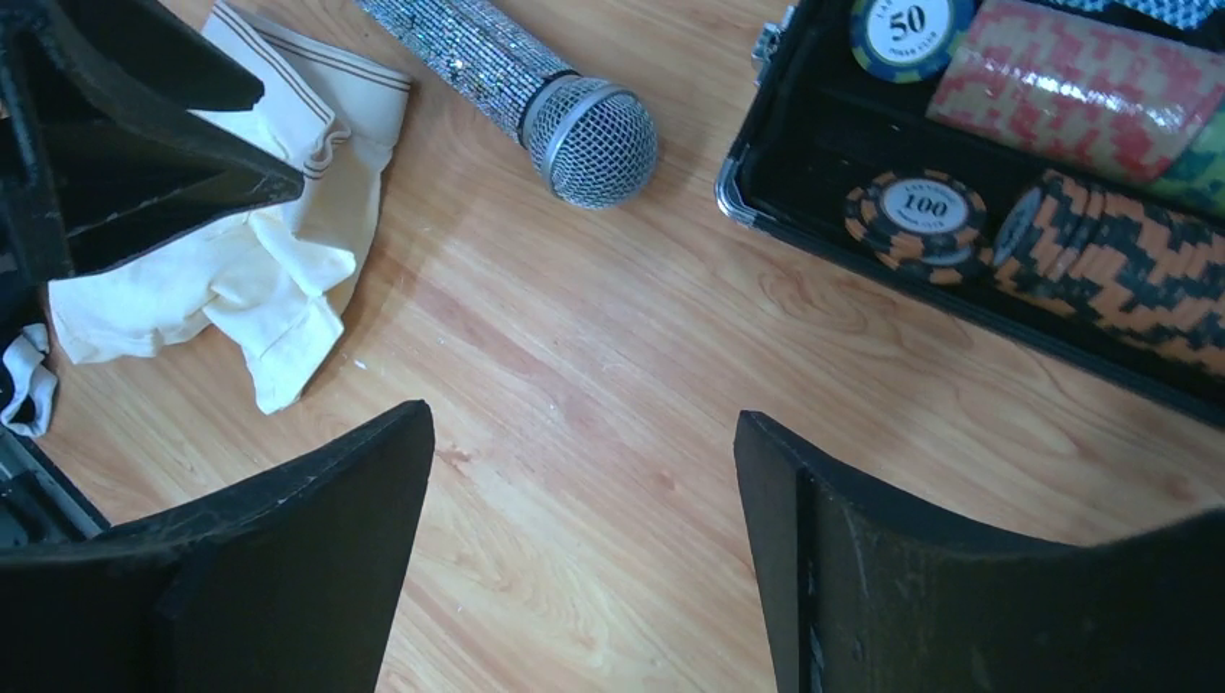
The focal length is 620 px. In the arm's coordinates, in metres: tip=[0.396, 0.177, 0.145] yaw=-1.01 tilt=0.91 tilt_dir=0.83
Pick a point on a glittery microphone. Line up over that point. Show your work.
Glittery microphone: pixel (575, 119)
Spot straight below the gripper: (692, 379)
Offset right in the picture ~ -0.032 m
Offset up in the picture ~ 0.100 m
Picture right, in the arm's axes = (cos(yaw), sin(yaw)) = (cos(-1.01), sin(-1.01)) = (0.532, -0.847)
Picture up, in the arm's axes = (-sin(yaw), cos(yaw)) = (0.847, 0.532)
Move = offset right * picture right + offset up * picture up = -0.032 * (0.532, -0.847) + 0.100 * (0.847, 0.532) = (0.068, 0.080) m
Target = tip + move = (0.396, 0.177) + (0.068, 0.080) = (0.464, 0.257) m
Length of the move = sqrt(0.068**2 + 0.080**2) = 0.105 m
Lined up before moving (within 0.02 m)? 0.105 >= 0.02, so no
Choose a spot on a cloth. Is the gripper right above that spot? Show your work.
Cloth: pixel (257, 275)
Spot straight below the gripper: (692, 379)
Offset right in the picture ~ -0.233 m
Offset up in the picture ~ 0.054 m
Picture right, in the arm's axes = (cos(yaw), sin(yaw)) = (cos(-1.01), sin(-1.01)) = (0.532, -0.847)
Picture up, in the arm's axes = (-sin(yaw), cos(yaw)) = (0.847, 0.532)
Move = offset right * picture right + offset up * picture up = -0.233 * (0.532, -0.847) + 0.054 * (0.847, 0.532) = (-0.078, 0.226) m
Target = tip + move = (0.396, 0.177) + (-0.078, 0.226) = (0.318, 0.403) m
Length of the move = sqrt((-0.078)**2 + 0.226**2) = 0.239 m
Lined up (within 0.02 m)? 0.239 >= 0.02, so no
